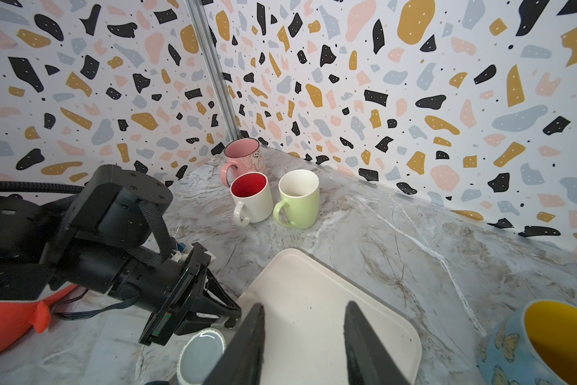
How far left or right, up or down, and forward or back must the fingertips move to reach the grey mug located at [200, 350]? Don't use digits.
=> twelve centimetres left, eighteen centimetres down, eight centimetres forward
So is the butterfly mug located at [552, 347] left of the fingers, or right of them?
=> right
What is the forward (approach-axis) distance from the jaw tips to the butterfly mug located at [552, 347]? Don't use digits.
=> nine centimetres
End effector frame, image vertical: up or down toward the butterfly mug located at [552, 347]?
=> down
